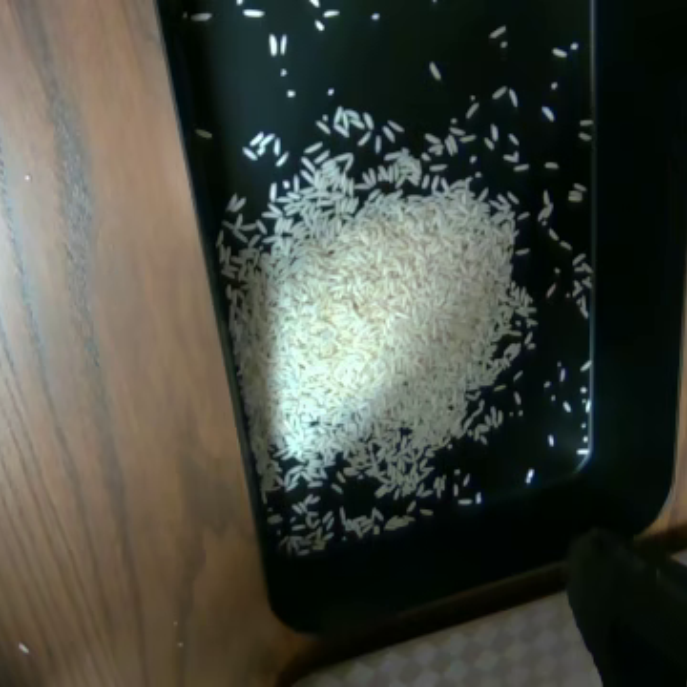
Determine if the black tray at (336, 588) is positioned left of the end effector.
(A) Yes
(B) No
(B) No
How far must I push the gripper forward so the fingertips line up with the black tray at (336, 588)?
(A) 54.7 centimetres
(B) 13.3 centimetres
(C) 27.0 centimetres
(B) 13.3 centimetres
